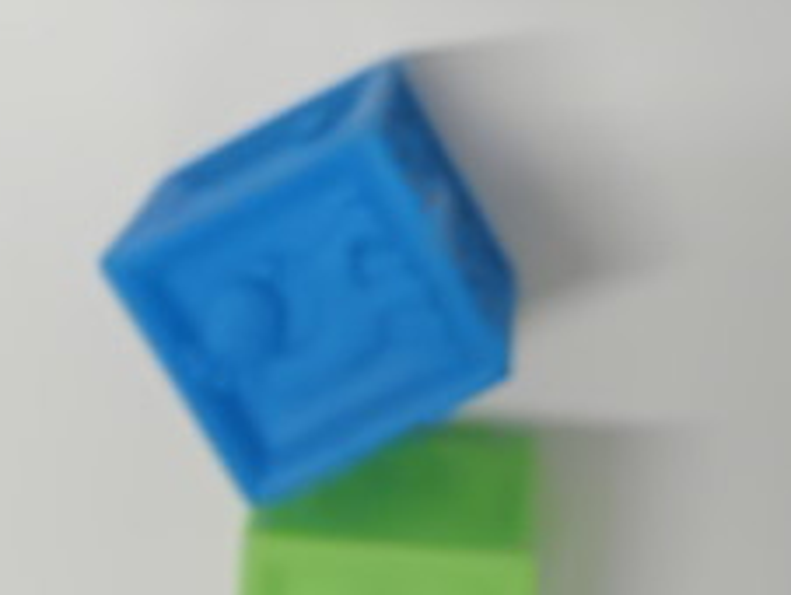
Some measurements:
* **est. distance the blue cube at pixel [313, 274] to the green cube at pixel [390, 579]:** 5.8 centimetres
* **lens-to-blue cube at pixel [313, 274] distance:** 30.6 centimetres
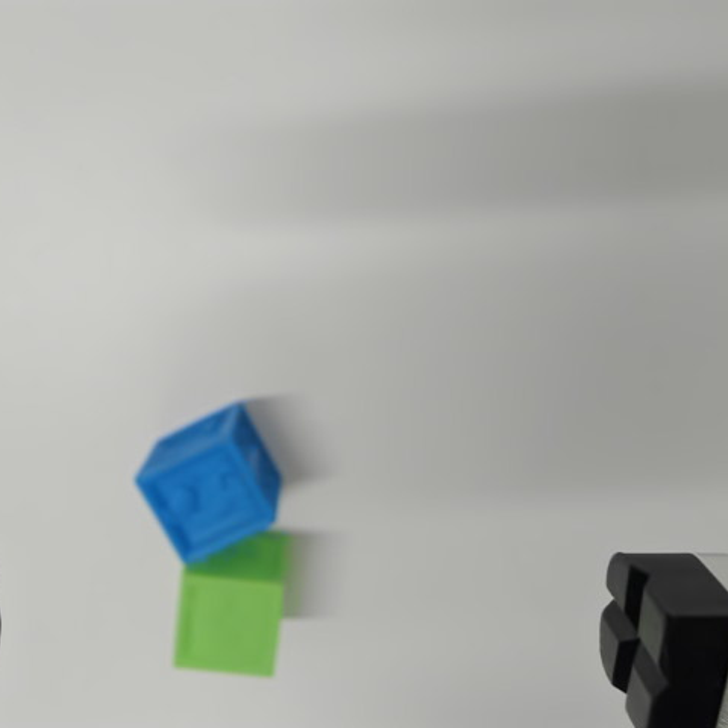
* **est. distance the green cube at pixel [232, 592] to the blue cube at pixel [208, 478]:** 6.2 centimetres
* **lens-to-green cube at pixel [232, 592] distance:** 39.5 centimetres
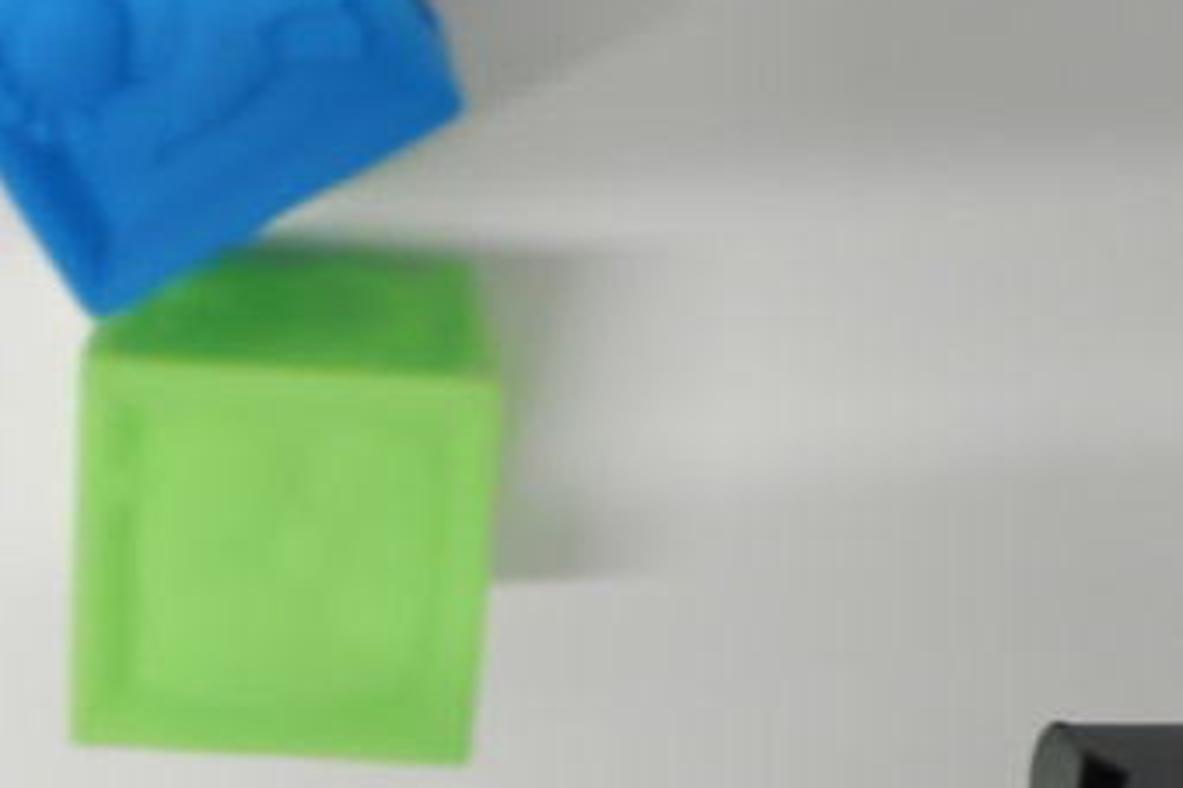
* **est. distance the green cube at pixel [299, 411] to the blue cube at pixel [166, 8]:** 5.2 centimetres
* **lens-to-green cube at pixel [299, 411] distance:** 22.0 centimetres
